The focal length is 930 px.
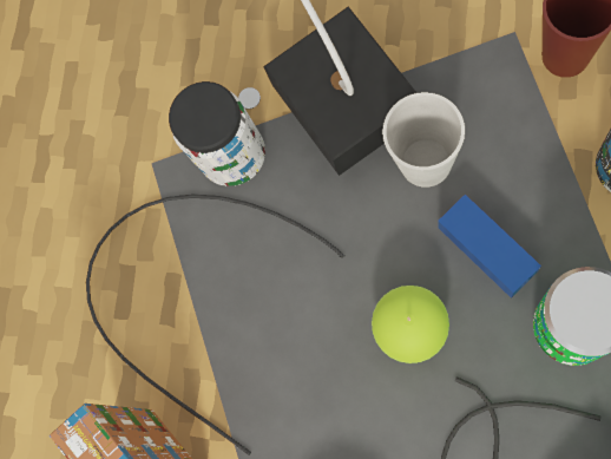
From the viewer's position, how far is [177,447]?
34.62 inches

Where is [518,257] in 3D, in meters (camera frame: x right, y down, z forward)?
(0.196, 0.026, 0.859)

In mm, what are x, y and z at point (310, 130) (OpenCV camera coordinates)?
(5, -95, 891)

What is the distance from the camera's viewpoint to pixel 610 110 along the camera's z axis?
910 mm

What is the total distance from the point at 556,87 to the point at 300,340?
13.98 inches

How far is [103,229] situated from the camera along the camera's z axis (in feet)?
3.150

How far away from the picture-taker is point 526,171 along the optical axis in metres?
0.907

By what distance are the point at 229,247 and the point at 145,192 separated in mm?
108

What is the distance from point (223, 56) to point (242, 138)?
0.165 metres

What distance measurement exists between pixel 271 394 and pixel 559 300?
0.292 m

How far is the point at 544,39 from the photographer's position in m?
0.870

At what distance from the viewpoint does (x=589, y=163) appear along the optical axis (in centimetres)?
90.2

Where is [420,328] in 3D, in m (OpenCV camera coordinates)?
(0.102, 0.088, 0.826)

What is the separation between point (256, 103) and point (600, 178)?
35.1cm

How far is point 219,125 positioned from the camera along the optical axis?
0.833 m

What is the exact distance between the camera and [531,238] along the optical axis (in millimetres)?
893

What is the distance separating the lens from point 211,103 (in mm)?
839
